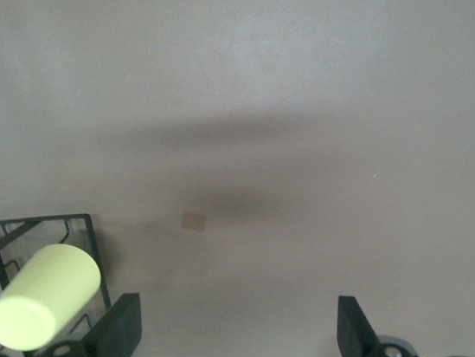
**Relative to my fingertips, how far to the side is the yellow cup? (Unit: centimeters) Answer in JSON. Use signs: + is left.**
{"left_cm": 17.0}

**how far in front of the tool tip is the yellow cup, along the approach
(Unit: centimeters) Answer in JSON.**
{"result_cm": 12.8}

